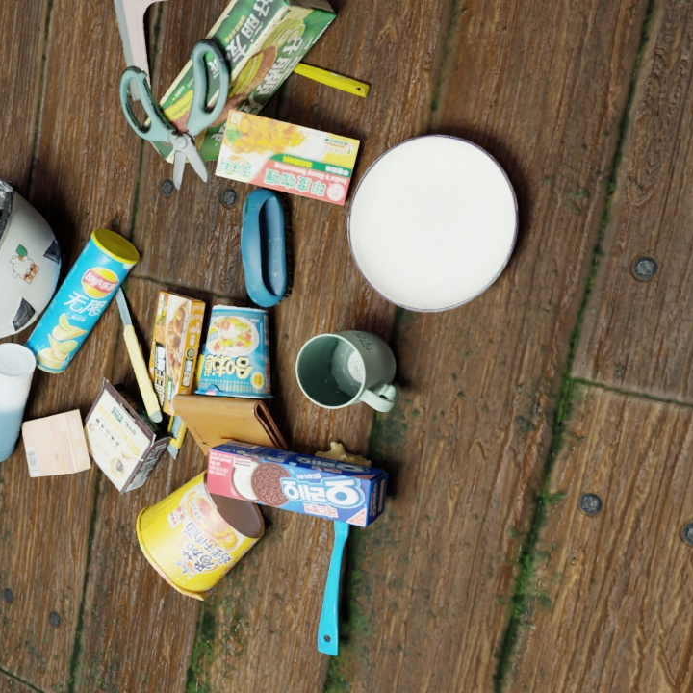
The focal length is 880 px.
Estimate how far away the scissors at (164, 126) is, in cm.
100.2
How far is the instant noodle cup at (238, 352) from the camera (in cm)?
109.3
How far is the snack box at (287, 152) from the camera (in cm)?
102.8
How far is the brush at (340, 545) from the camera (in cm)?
105.7
